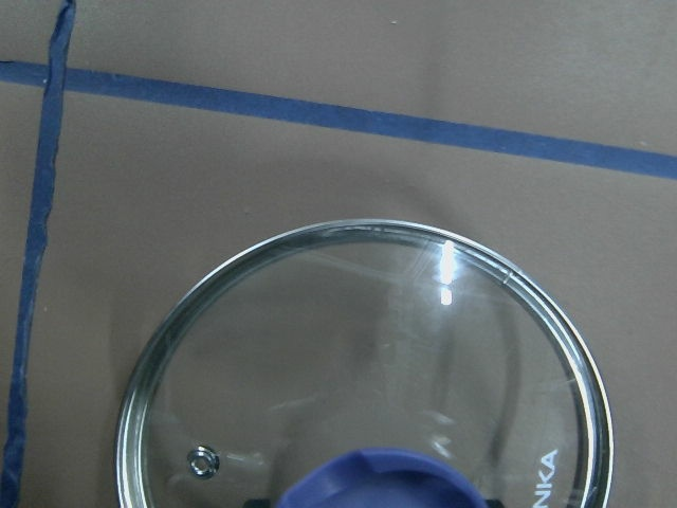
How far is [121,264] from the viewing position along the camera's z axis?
0.716 feet

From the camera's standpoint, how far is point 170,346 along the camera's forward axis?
0.649 feet

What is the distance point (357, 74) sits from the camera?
0.212 metres

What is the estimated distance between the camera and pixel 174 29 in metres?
0.213

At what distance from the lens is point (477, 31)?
210mm

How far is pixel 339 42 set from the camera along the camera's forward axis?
0.211 metres

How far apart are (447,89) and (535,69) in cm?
3.8

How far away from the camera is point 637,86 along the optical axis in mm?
210

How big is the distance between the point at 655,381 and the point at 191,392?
20.3cm

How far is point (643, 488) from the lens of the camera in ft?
0.715

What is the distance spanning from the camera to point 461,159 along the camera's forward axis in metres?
0.213

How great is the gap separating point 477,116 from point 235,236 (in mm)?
117

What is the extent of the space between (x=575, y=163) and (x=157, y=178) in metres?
0.182

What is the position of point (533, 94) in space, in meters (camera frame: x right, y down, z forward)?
(0.083, -0.070, 0.211)

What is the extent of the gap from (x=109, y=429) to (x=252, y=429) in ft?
0.219

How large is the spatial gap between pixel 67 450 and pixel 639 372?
25.9 cm

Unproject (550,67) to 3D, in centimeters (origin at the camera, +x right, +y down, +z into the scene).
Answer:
(9.0, -8.1, 21.0)

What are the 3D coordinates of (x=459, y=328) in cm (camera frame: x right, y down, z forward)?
(5.1, 3.0, 20.9)
